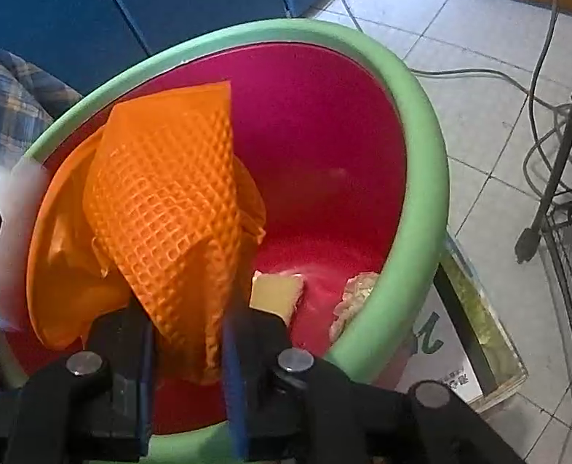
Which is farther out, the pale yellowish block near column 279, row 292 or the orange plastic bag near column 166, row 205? pale yellowish block
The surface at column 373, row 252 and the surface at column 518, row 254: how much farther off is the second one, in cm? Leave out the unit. 28.2
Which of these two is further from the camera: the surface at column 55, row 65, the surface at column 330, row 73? surface at column 55, row 65
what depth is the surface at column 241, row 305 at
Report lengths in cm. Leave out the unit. 10.2
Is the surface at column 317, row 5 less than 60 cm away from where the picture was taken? no
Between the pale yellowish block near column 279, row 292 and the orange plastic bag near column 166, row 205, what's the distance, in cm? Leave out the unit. 32.2
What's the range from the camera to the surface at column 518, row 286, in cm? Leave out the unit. 63.8
